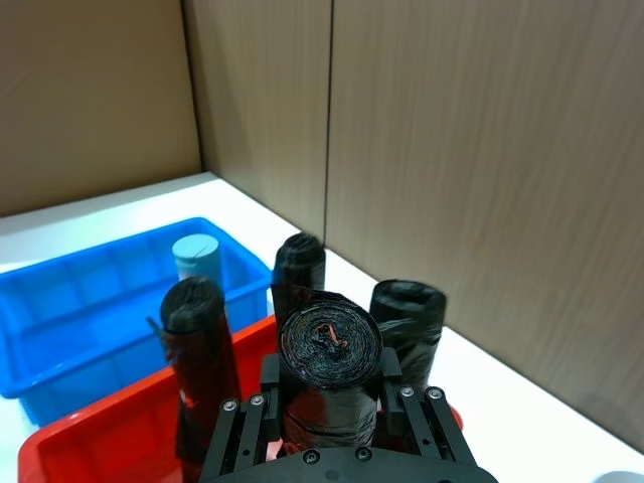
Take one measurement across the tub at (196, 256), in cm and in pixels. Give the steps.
Actual size ≈ 4.7 cm
Edge pixels: (175, 262), (220, 259)
Size in pixels = √((220 − 175)² + (262 − 259)²) = 45 px
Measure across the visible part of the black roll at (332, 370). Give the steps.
Actual size ≈ 3.5 cm
Edge pixels: (281, 370), (378, 370)
Size in pixels = 378 − 281 = 97 px
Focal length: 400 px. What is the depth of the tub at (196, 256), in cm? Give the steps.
Distance from the camera = focal length × actual size / size in pixels = 400 × 4.7 / 45 = 41.8 cm
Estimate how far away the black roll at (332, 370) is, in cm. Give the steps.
Distance from the camera = focal length × actual size / size in pixels = 400 × 3.5 / 97 = 14.4 cm
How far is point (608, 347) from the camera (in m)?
0.327
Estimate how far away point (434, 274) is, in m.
0.452
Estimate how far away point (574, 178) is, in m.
0.308
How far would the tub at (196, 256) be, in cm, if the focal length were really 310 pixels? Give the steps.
Distance from the camera = focal length × actual size / size in pixels = 310 × 4.7 / 45 = 32.4 cm
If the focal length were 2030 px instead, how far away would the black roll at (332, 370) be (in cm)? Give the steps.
Distance from the camera = focal length × actual size / size in pixels = 2030 × 3.5 / 97 = 73.2 cm
